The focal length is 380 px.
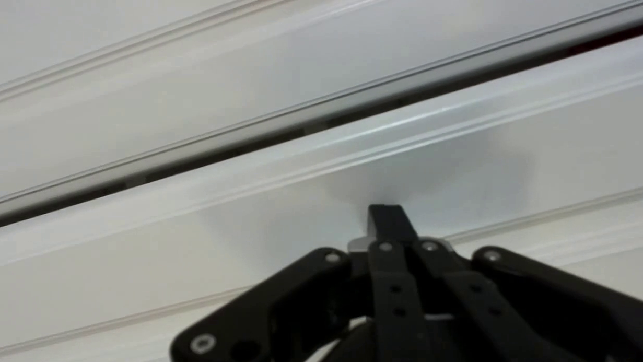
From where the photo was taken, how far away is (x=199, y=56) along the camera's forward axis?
10.04 inches

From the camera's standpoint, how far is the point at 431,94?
25.6cm

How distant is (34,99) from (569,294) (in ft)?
1.074

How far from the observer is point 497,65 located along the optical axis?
0.811 feet

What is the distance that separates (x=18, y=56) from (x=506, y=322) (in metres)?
0.327

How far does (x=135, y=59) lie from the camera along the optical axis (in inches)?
10.16

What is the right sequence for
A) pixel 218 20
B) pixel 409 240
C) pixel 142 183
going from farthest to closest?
pixel 142 183, pixel 218 20, pixel 409 240

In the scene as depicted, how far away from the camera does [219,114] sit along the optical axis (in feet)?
0.865

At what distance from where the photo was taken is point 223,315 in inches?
3.72

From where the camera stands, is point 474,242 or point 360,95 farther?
point 360,95

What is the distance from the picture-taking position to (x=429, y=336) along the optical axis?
8.1 cm

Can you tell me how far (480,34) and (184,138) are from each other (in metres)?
0.208

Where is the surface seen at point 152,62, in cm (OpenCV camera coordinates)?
(-11.4, -8.0, 25.8)

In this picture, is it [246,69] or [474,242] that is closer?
[474,242]

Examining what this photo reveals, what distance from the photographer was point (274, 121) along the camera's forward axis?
0.867 ft

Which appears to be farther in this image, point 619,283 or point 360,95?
point 360,95

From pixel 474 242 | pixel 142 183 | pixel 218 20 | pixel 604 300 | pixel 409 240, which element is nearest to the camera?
pixel 604 300

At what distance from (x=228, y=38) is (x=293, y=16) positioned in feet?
0.148

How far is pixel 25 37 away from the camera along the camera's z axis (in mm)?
259

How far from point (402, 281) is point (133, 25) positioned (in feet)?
0.811

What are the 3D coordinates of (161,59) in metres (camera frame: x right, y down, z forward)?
(-0.107, -0.081, 0.257)

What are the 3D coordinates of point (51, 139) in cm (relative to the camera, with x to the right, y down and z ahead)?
(-19.4, -3.0, 27.5)

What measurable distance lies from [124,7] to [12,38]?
0.271 feet
